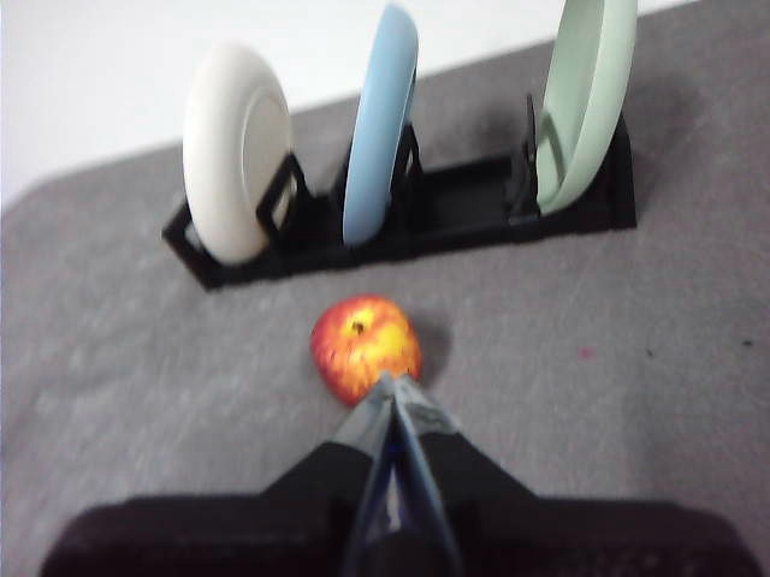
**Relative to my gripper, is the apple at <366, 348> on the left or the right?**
The answer is left.

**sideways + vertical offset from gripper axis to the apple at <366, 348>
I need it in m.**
It's 0.017 m left and 0.082 m down in the gripper's frame.

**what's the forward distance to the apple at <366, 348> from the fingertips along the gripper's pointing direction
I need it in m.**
0.179 m.

